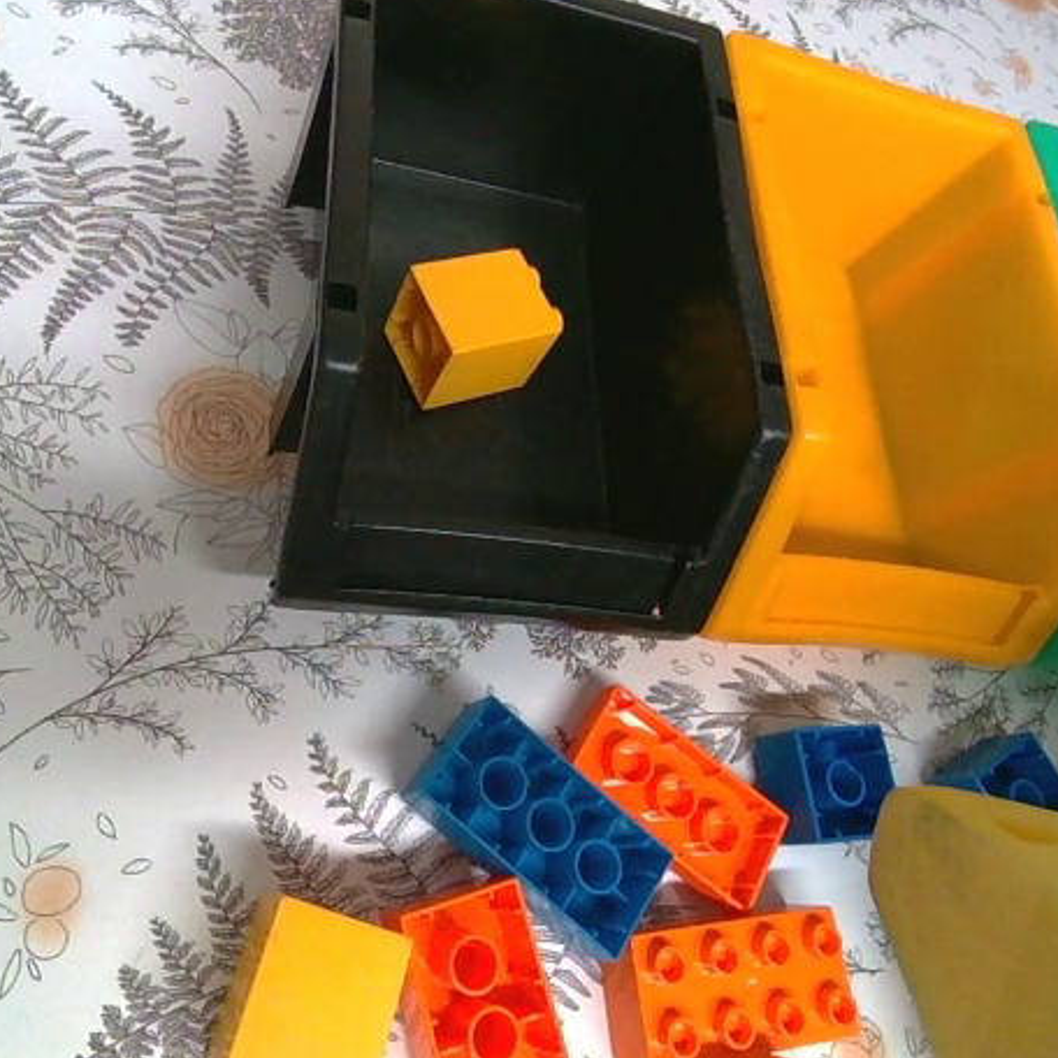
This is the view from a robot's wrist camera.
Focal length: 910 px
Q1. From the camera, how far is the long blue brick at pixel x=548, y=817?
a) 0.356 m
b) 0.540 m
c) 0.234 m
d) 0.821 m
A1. c

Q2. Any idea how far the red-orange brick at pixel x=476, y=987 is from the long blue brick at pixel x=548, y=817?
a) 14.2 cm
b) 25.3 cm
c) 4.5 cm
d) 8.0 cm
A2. c

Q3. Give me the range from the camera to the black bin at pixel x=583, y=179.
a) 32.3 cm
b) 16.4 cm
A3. a

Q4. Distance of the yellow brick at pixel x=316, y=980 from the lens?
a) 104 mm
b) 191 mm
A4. b

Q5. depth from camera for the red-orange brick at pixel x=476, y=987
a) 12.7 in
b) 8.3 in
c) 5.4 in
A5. b

